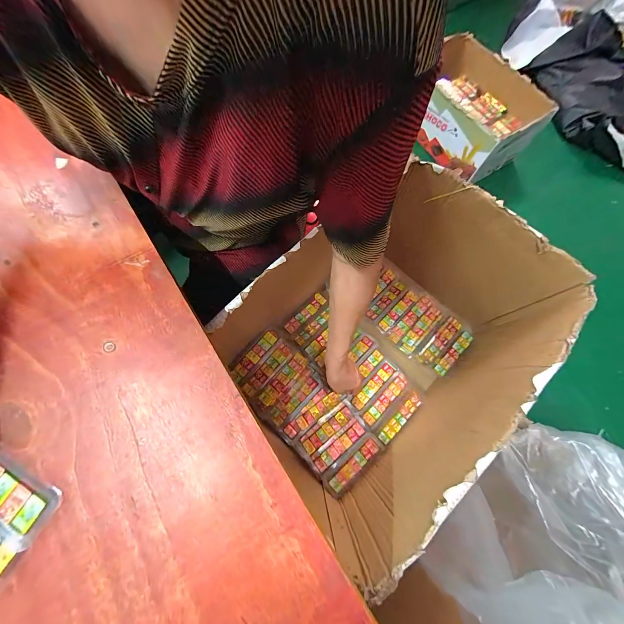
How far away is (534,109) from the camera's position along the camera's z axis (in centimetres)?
109.7

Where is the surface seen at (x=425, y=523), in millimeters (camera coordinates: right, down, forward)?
(130, 242, 303)

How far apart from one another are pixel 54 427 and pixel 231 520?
0.635 feet

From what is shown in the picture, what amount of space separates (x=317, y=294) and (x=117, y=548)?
51.2cm

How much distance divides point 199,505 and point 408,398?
0.451 metres

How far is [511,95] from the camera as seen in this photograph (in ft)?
3.809

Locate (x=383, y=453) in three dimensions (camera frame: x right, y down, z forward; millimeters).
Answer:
(146, 290, 546)

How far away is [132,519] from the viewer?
0.237 m

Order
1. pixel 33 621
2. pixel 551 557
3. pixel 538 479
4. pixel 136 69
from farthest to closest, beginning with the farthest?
pixel 538 479
pixel 551 557
pixel 33 621
pixel 136 69

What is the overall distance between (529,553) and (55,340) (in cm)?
83.1

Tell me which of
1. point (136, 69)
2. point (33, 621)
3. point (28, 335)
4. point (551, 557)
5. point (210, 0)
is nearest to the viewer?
point (210, 0)

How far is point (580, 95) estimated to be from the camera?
1.313 metres

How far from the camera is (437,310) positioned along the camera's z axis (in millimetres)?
636

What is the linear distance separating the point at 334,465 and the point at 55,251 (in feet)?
1.829

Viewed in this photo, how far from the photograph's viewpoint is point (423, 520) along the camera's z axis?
0.308 meters

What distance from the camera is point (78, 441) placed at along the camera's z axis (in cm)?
25.4

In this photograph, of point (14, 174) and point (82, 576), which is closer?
point (82, 576)

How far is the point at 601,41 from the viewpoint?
4.405 feet

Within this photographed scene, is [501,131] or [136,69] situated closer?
[136,69]

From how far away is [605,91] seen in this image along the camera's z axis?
1333 mm

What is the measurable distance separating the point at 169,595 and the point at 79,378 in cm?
21.3

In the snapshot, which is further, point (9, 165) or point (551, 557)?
point (551, 557)

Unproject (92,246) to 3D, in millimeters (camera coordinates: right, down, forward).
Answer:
(-264, -79, 320)
